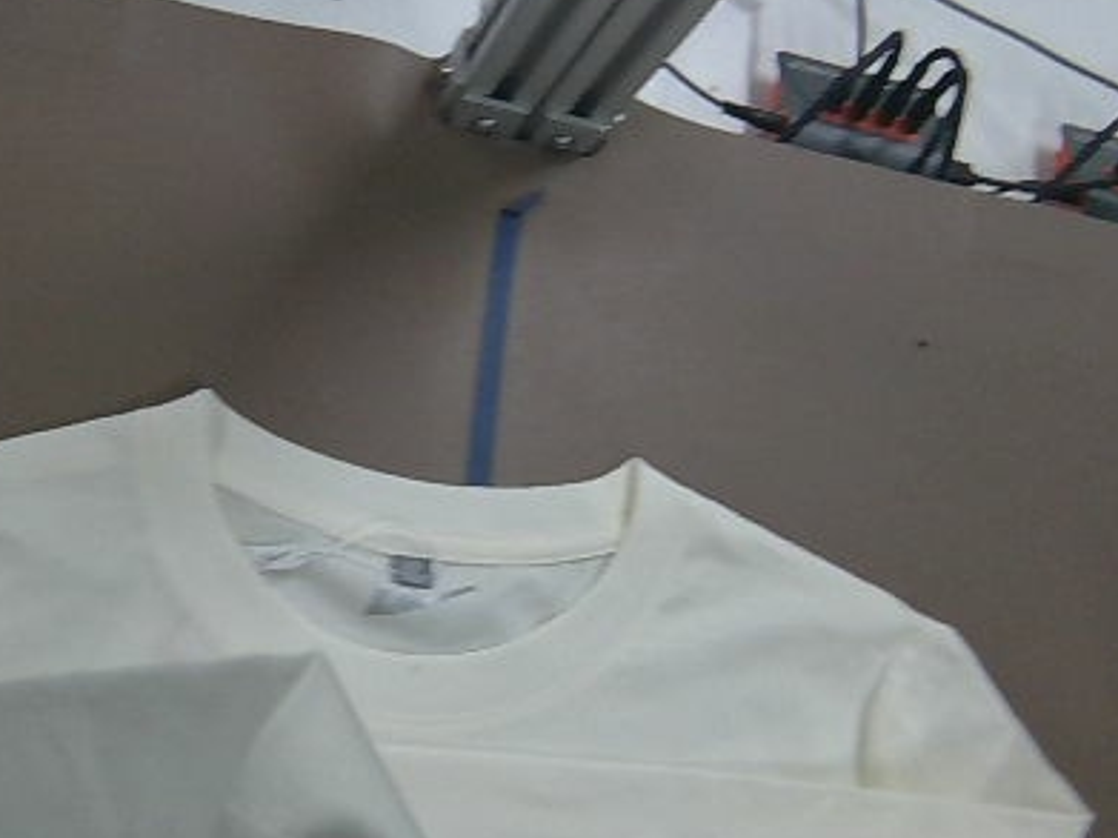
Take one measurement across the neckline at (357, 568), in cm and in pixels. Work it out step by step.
Actual size ≈ 16.8 cm
Edges: (154, 535), (639, 614)
Apparent size = √((639 − 154)² + (614 − 535)²) = 491 px
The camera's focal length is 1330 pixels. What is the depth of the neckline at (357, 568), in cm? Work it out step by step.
Depth = focal length × actual size / apparent size = 1330 × 16.8 / 491 = 45.5 cm
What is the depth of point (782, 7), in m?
0.746
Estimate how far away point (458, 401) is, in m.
0.490
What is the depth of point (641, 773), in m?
0.440
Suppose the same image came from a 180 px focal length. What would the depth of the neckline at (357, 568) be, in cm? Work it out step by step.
Depth = focal length × actual size / apparent size = 180 × 16.8 / 491 = 6.2 cm
